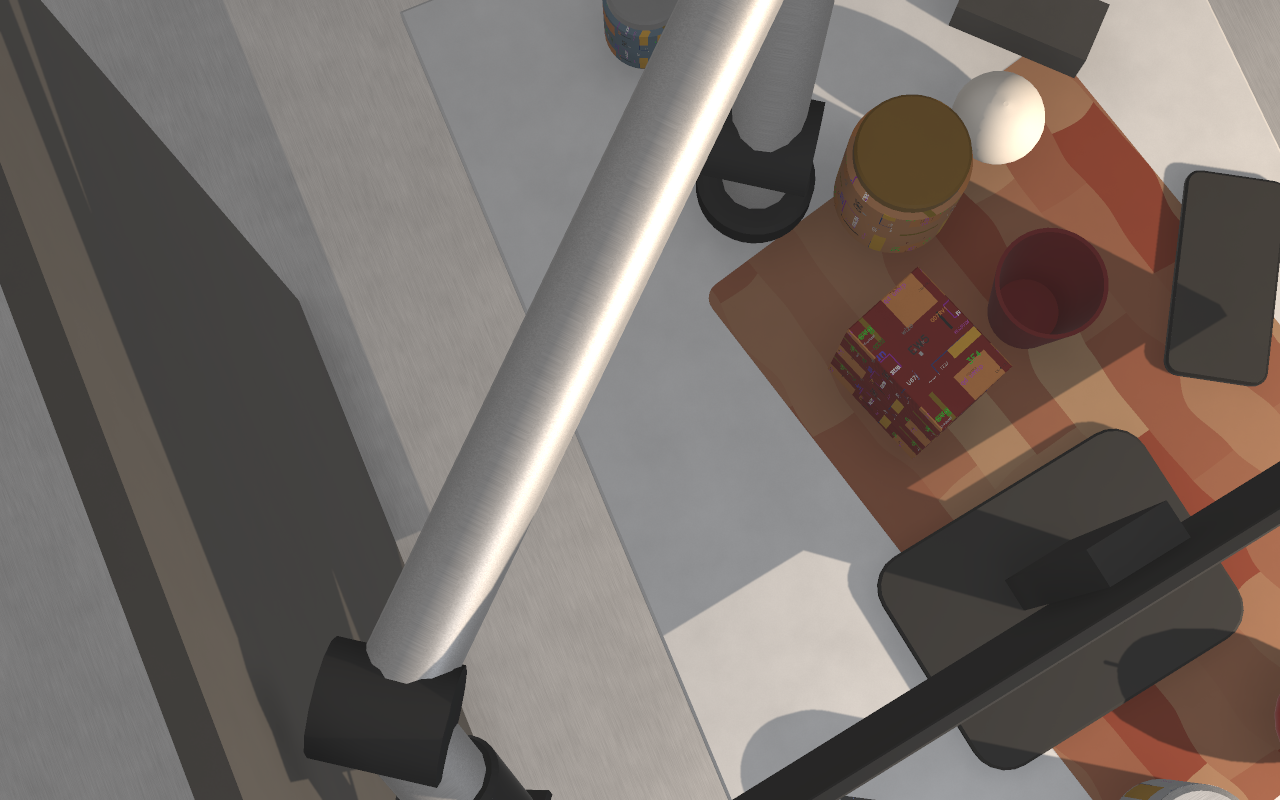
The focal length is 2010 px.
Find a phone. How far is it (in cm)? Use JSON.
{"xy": [1224, 279], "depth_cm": 145.2}
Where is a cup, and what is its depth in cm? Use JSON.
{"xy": [1046, 288], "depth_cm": 145.6}
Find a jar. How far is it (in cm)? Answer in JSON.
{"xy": [902, 173], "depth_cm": 134.6}
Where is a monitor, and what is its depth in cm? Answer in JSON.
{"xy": [1084, 598], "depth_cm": 120.6}
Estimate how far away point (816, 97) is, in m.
1.484
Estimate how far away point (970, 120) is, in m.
1.423
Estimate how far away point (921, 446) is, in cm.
138.2
